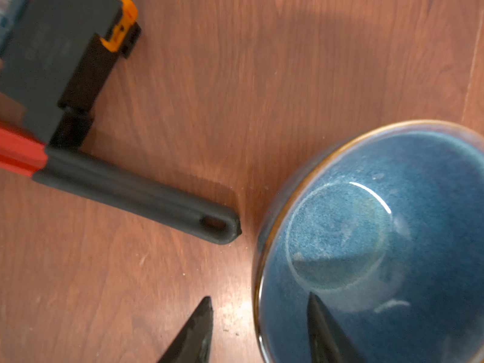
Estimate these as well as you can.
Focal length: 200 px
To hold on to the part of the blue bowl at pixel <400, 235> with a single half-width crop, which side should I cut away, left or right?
left
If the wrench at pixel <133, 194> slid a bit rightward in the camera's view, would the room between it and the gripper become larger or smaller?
smaller
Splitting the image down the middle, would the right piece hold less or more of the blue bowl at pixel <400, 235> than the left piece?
more
